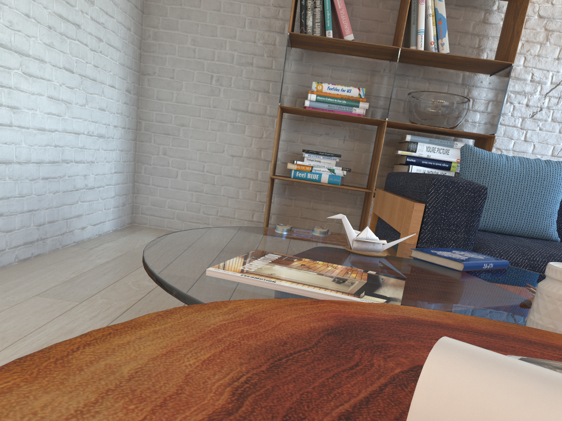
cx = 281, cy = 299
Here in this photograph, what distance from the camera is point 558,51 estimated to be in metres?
3.09

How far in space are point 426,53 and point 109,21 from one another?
184 cm

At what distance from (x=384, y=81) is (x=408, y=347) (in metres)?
3.16

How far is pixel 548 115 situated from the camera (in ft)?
10.5

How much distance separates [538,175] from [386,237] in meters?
0.77

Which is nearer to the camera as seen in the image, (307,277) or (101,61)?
(307,277)

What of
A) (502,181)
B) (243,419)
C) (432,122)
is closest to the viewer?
(243,419)

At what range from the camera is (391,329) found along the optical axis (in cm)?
54

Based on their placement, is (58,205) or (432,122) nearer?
(58,205)

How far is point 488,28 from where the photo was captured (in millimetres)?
3084

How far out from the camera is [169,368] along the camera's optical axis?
0.37m

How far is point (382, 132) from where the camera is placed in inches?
116

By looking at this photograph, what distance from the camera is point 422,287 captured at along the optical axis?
3.08 ft

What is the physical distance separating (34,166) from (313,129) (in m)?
1.84

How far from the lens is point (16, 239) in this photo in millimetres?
2143

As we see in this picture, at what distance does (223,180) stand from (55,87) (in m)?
1.36

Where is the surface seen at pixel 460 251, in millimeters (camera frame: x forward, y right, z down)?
(1351, 508, -135)

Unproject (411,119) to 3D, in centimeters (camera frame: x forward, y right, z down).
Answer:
(302, 83, -114)

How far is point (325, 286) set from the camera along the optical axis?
79cm

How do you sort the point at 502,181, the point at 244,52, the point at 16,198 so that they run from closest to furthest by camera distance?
the point at 16,198
the point at 502,181
the point at 244,52

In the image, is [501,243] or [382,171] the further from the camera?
[382,171]

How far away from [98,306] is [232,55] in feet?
7.32

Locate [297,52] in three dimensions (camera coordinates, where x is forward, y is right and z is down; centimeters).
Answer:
(319, 11, -165)
